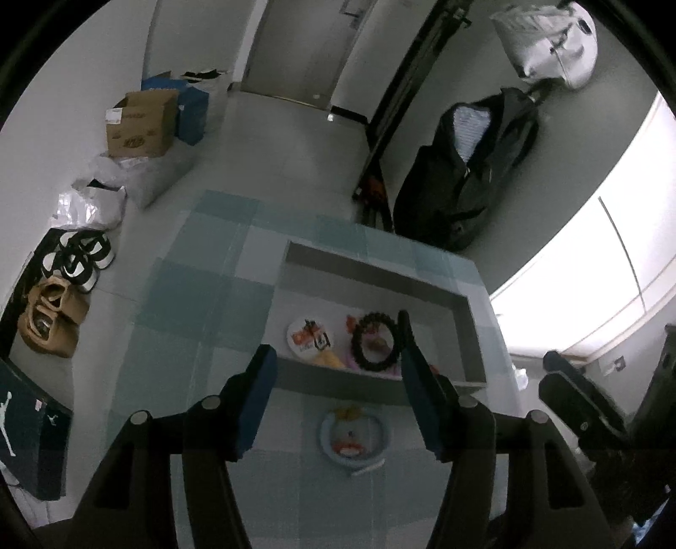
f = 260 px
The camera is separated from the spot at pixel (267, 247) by 26.1 cm.
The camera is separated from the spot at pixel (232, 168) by 99.2 cm.
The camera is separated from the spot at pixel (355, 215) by 108.0 cm.
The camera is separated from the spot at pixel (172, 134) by 73.6 cm.
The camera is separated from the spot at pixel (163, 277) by 19.4 cm.
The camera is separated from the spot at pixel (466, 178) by 44.4 cm.
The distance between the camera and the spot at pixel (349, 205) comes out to 111.4 cm.
